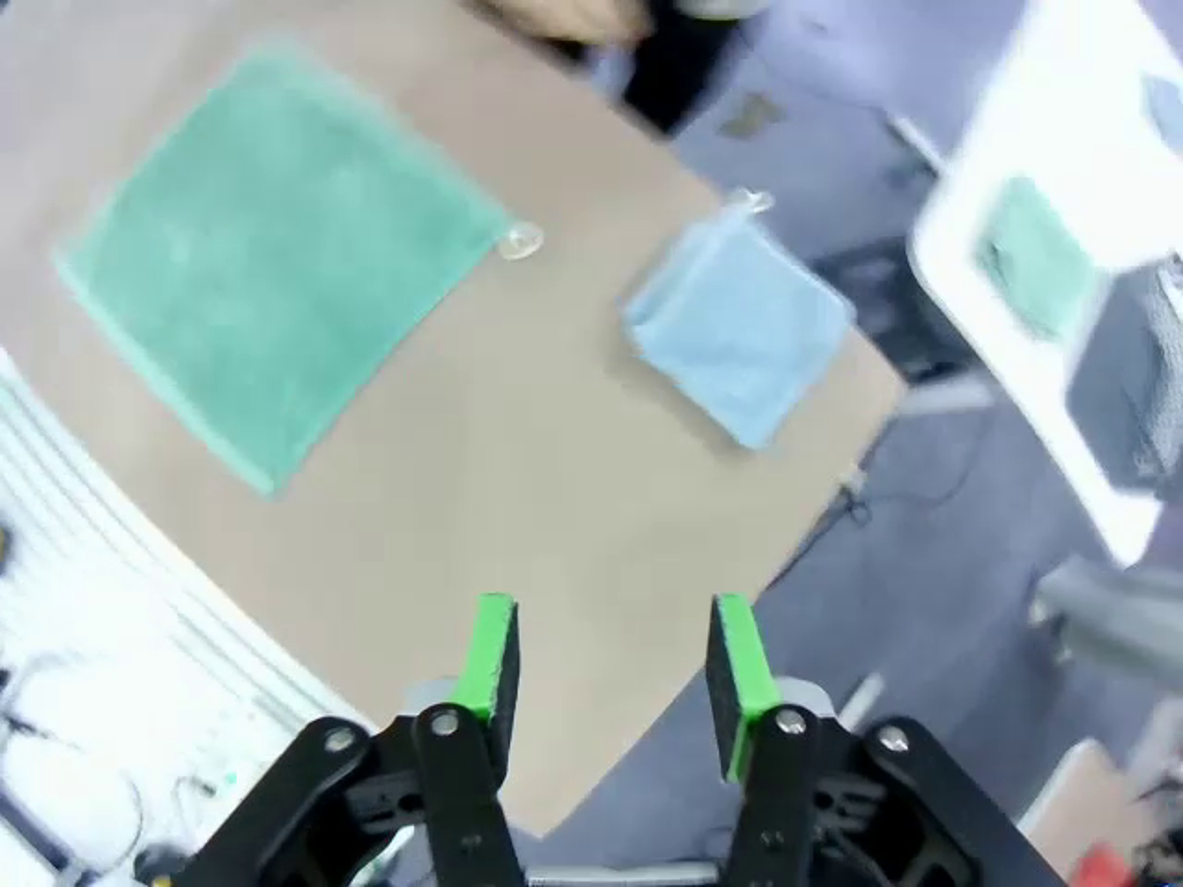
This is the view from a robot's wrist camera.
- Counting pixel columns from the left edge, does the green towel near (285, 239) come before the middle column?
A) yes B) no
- A
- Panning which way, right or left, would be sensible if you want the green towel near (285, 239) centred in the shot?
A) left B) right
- A
